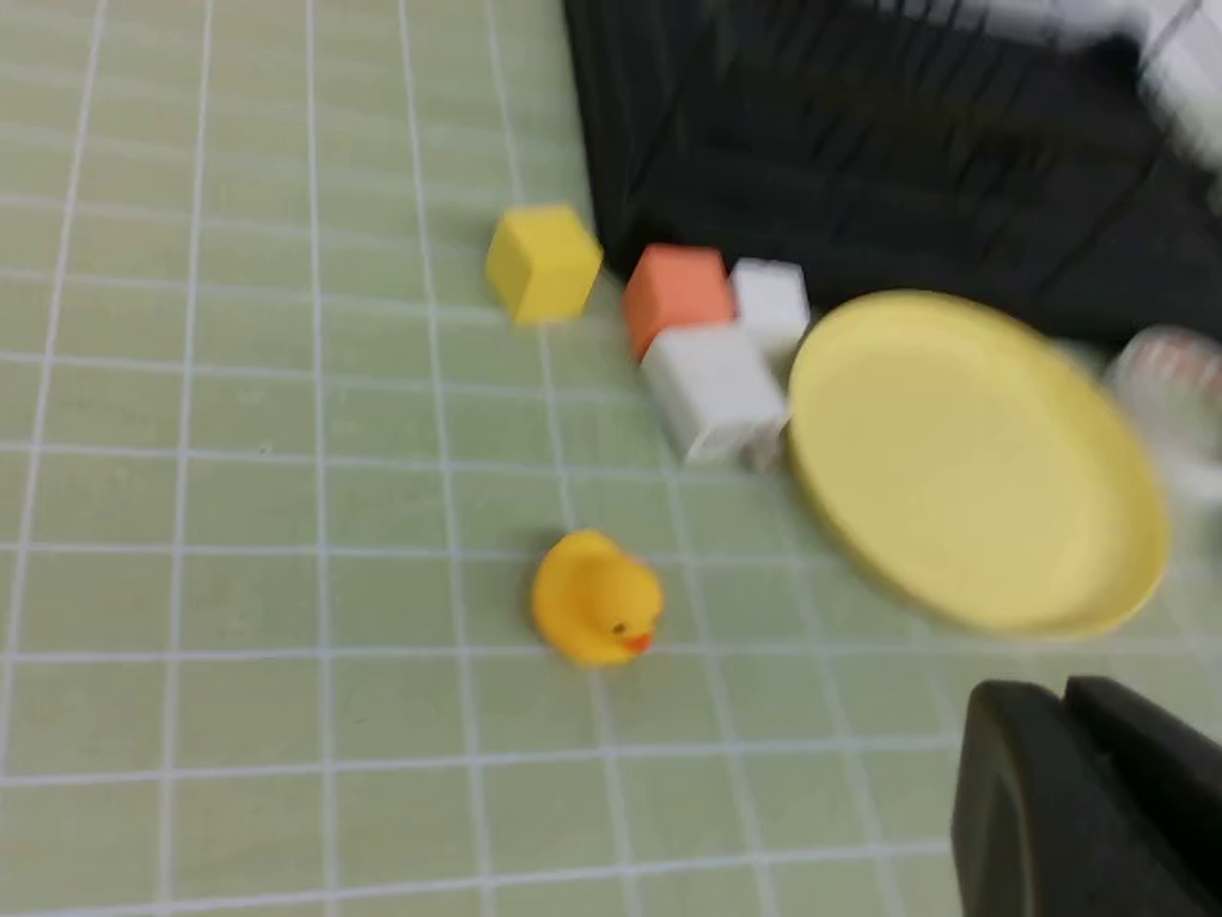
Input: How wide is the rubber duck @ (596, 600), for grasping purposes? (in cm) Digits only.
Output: 5.3
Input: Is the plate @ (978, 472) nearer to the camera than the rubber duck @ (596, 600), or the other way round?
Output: rubber duck
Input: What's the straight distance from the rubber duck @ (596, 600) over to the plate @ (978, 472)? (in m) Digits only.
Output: 0.236
